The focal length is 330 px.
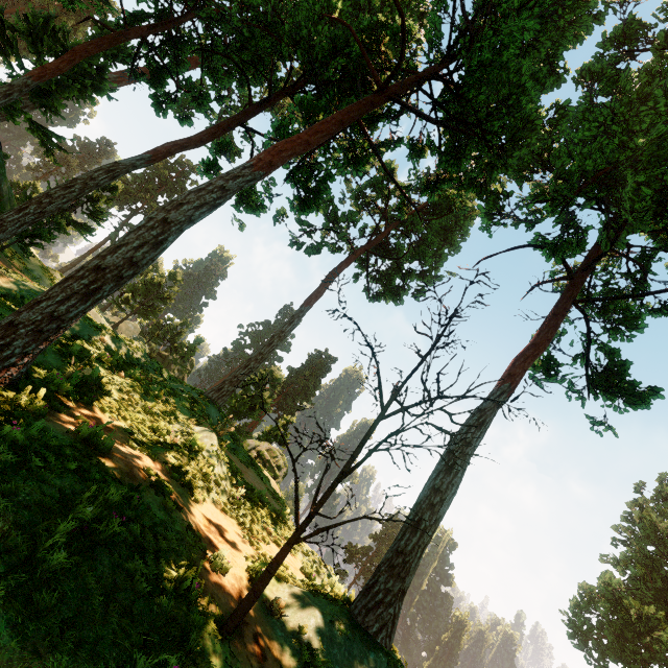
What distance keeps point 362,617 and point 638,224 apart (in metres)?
14.5

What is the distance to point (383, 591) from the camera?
7.64 metres

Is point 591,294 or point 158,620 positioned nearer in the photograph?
point 158,620

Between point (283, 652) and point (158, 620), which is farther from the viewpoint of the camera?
point (283, 652)

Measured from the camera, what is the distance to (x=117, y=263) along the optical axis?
7.12 m

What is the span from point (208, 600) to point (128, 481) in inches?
94.6

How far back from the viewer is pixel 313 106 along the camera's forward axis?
40.8ft

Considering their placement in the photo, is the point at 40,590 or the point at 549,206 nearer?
the point at 40,590

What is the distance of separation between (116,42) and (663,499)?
62654 millimetres

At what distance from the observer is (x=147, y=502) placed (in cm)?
591

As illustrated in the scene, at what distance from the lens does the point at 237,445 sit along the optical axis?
54.9 ft

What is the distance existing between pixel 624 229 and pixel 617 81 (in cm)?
944

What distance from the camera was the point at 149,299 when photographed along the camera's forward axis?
42.1 metres

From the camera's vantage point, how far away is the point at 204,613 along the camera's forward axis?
5039 millimetres

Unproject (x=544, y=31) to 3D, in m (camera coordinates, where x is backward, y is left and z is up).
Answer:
(-15.70, -9.89, 14.21)

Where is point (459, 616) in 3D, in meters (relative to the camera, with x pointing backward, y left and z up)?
(-74.00, -27.87, -62.55)

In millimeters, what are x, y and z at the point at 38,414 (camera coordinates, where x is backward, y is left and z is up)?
(-5965, 5284, -1445)

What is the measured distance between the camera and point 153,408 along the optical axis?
11594mm

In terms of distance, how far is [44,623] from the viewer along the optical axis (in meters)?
3.12

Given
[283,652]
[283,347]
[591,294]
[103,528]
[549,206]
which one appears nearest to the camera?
[103,528]

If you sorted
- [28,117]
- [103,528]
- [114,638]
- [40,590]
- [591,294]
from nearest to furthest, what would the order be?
[40,590] → [114,638] → [103,528] → [591,294] → [28,117]

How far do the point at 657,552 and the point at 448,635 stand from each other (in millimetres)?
58538

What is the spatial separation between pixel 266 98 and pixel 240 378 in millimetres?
14624
